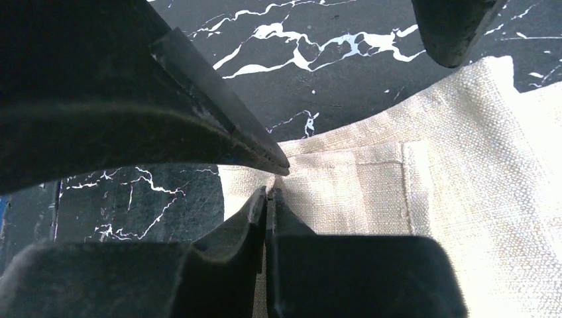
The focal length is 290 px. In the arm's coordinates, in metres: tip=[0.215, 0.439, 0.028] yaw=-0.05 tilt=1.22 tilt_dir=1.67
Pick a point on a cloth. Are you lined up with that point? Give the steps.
Cloth: pixel (476, 130)
Where the gripper would land if it went straight down: (271, 198)
Offset right in the image ≈ 0.099 m
Offset up in the image ≈ 0.022 m
Image right, in the arm's axes = (cos(yaw), sin(yaw)) = (cos(-0.05), sin(-0.05)) = (0.999, -0.050)
Image up, in the arm's axes = (-sin(yaw), cos(yaw)) = (0.050, 0.999)
Move = offset right × image right + offset up × image up = 0.099 × (0.999, -0.050) + 0.022 × (0.050, 0.999) = (0.100, 0.017) m
New position = tip + move = (0.215, 0.439) + (0.100, 0.017) = (0.315, 0.456) m
Distance to move = √(0.100² + 0.017²) = 0.101 m
Lined up (within 0.02 m)? 0.101 ≥ 0.02, so no
